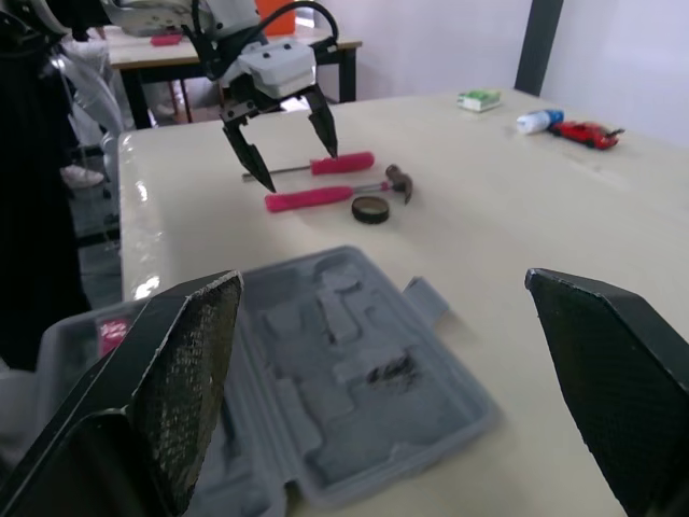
From the look of it, the spot at pixel (x=31, y=140) is 79.7 cm from the camera.
Taking depth into account, the spot at pixel (x=179, y=408) and the spot at pixel (x=53, y=375) are 27.0 cm apart.
Ranking the spot at pixel (x=130, y=191) and the spot at pixel (x=247, y=357) by depth, the farther comes out as the spot at pixel (x=130, y=191).
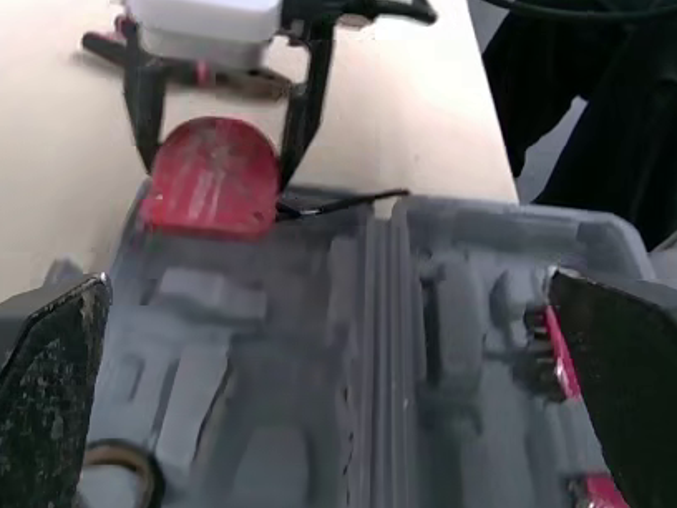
From the look of it, the spot at pixel (x=671, y=196) is 76.1 cm from the camera.
Taking depth into account, the spot at pixel (x=274, y=503) and the spot at pixel (x=163, y=43) are 15.6 cm apart.
Ranking the spot at pixel (x=163, y=43) and the spot at pixel (x=15, y=271) by depth, the farther comes out as the spot at pixel (x=15, y=271).
